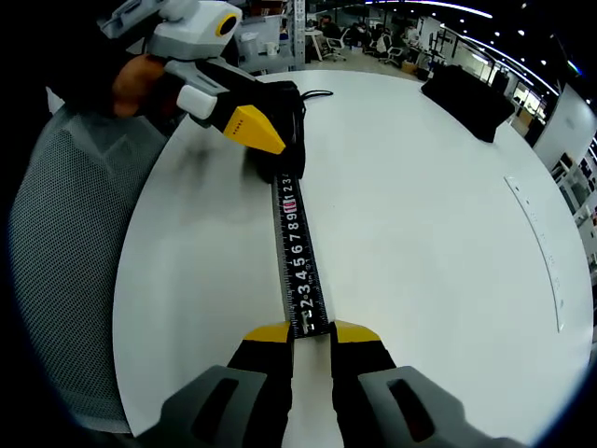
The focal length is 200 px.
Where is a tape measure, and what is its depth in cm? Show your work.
Position in the image: (299, 275)
Edges: (279, 258), (313, 251)
Span in pixels = sqrt((313 - 279)^2 + (258 - 251)^2) = 35 px
Actual span ≈ 2.4 cm
Depth = focal length * actual span / span in pixels = 200 * 2.4 / 35 = 13.7 cm
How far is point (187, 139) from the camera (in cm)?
25.5
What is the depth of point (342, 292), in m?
0.137
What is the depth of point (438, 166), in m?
0.206
